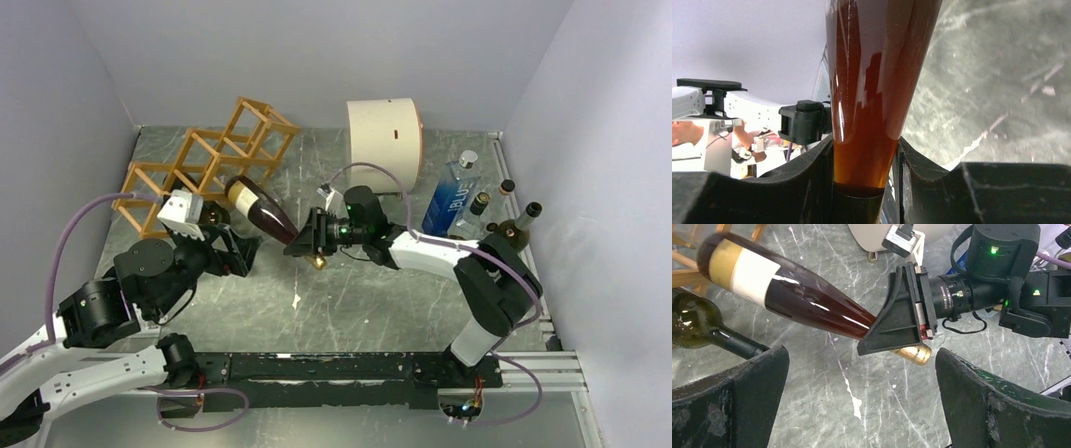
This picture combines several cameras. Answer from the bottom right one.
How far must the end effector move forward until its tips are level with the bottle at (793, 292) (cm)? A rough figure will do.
about 14 centimeters

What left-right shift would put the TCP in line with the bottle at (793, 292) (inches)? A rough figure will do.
left: 4 inches

